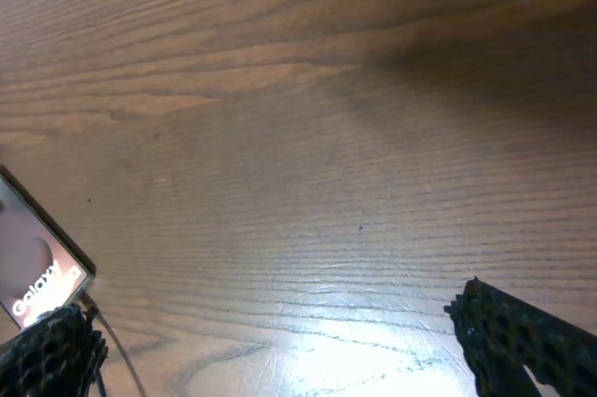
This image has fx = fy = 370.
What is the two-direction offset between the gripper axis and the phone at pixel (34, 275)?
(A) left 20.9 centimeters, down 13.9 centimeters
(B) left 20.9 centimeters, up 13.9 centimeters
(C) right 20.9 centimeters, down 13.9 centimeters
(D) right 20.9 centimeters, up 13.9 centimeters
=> A
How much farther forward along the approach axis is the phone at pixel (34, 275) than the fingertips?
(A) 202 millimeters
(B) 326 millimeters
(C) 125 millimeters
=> A
